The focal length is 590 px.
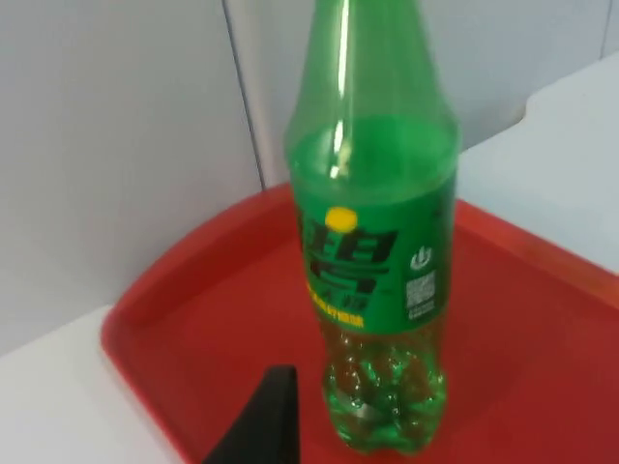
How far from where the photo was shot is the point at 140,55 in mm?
333

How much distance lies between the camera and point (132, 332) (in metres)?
0.372

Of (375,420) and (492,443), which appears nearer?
(375,420)

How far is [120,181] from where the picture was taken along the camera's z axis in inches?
14.40

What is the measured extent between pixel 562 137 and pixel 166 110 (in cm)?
33.1

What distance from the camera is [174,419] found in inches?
12.60

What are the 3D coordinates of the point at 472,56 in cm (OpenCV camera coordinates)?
(13.1, -15.3, 49.0)

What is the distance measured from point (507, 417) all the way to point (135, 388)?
20.0 centimetres

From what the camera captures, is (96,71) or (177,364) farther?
(177,364)

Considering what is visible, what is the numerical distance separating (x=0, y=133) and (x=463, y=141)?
14.78 inches

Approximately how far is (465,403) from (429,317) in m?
0.107

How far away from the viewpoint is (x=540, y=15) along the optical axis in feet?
1.690

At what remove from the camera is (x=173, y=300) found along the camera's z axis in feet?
1.281

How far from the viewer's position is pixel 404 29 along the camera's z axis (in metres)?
0.404

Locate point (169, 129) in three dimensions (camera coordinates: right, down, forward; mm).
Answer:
(-88, -70, 367)

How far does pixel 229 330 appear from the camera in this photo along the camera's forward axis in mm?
374

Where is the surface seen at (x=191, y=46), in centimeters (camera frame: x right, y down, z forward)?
(-7.1, -11.4, 34.8)

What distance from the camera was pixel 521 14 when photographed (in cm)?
50.0

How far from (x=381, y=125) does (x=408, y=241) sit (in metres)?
0.040

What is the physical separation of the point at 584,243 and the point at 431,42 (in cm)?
18.7

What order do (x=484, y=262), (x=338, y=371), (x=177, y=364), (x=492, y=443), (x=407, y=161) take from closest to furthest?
(x=407, y=161) < (x=338, y=371) < (x=492, y=443) < (x=177, y=364) < (x=484, y=262)

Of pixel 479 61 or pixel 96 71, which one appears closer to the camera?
pixel 96 71

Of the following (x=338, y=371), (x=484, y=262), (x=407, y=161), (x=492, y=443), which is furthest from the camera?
(x=484, y=262)
